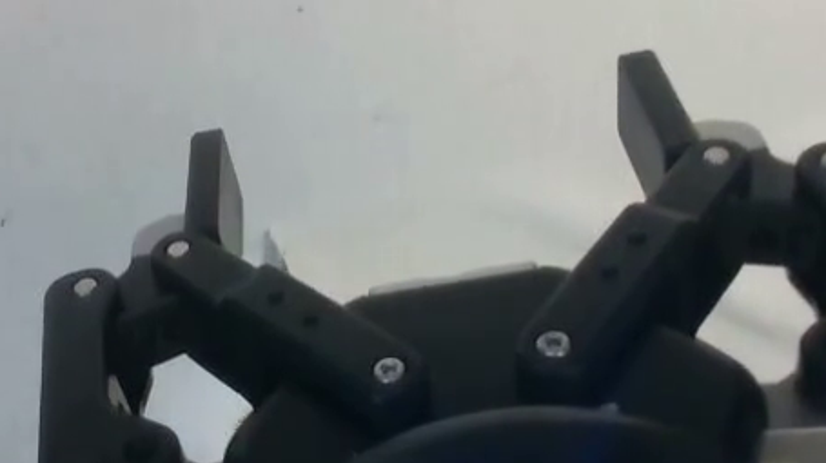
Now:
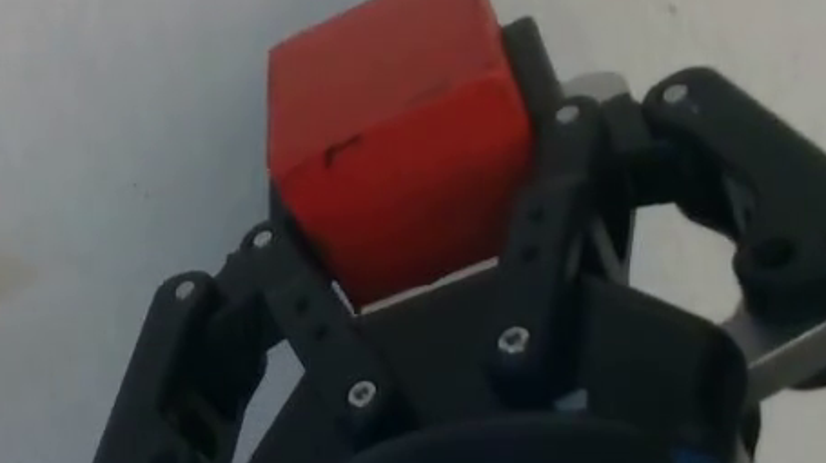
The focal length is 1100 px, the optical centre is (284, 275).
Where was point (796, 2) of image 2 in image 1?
out of view
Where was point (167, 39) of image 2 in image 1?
out of view
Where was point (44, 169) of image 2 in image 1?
out of view
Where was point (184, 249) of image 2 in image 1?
out of view
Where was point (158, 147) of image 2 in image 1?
out of view
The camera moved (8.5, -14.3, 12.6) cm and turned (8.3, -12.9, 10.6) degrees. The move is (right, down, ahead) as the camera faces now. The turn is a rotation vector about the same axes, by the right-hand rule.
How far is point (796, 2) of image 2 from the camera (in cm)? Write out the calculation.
Match in image 1: out of view, so can't triangulate
Depth by eye ≈ 33.9 cm
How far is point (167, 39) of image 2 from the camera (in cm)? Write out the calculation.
Match in image 1: out of view, so can't triangulate
Depth by eye ≈ 33.9 cm
